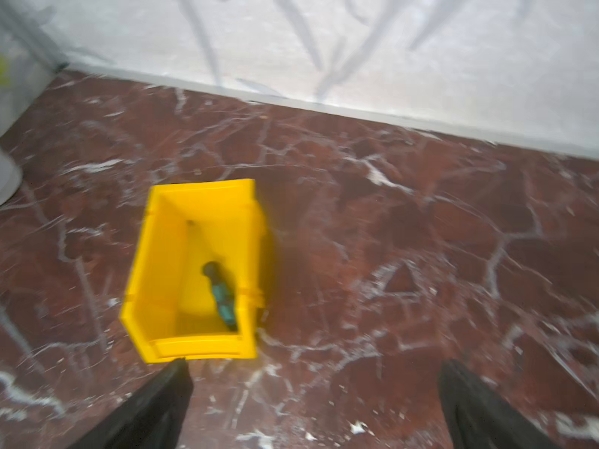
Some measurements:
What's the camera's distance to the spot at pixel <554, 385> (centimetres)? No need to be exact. Depth: 25 centimetres.
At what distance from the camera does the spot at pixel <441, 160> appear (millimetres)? 378 millimetres, roughly.
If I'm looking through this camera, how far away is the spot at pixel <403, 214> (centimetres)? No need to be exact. It's 35 centimetres away.
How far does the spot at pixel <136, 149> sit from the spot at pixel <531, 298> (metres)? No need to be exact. roughly 0.62 metres
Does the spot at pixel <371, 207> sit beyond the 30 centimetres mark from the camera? Yes
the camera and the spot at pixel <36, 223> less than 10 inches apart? No
